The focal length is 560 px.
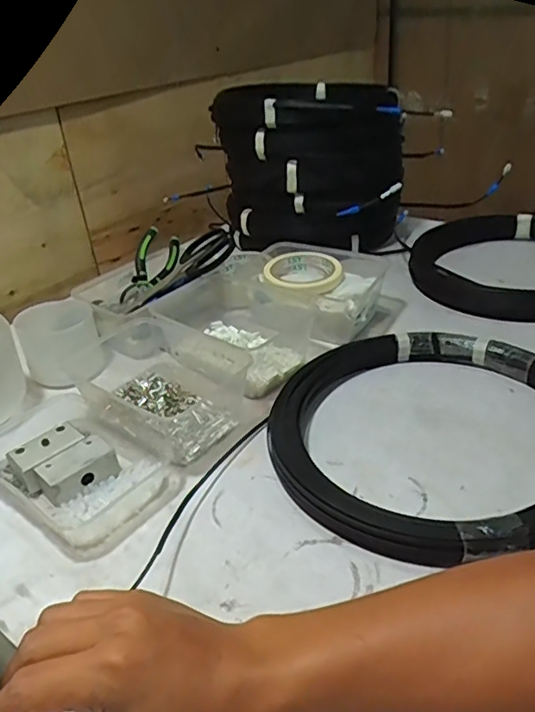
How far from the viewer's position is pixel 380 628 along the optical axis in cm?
30.3

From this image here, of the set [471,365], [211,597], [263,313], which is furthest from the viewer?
[263,313]

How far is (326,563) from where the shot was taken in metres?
0.42

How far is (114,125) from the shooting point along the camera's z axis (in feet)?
3.32

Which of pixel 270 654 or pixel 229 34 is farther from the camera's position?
pixel 229 34

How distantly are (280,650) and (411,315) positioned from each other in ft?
1.73

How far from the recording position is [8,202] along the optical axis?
0.85 m

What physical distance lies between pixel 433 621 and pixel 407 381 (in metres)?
0.32

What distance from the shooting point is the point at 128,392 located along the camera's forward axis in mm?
604

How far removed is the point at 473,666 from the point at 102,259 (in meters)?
0.89

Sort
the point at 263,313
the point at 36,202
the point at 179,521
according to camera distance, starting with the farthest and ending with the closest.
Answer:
1. the point at 36,202
2. the point at 263,313
3. the point at 179,521

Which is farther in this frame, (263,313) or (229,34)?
(229,34)

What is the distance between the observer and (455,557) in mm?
393

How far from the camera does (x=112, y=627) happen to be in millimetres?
280

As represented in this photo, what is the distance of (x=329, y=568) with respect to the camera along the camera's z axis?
41.6 centimetres

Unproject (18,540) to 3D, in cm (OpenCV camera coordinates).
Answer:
(-20.4, 15.1, 46.3)

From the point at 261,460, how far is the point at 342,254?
322mm

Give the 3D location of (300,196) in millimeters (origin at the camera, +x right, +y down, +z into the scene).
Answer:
(47, -225, 799)

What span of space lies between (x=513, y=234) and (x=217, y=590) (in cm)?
71.3

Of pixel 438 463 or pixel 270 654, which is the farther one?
pixel 438 463

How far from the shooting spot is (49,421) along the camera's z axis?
0.59 m

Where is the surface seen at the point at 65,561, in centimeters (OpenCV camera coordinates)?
(-15.9, 16.2, 44.3)

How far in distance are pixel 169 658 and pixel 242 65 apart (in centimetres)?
122.6
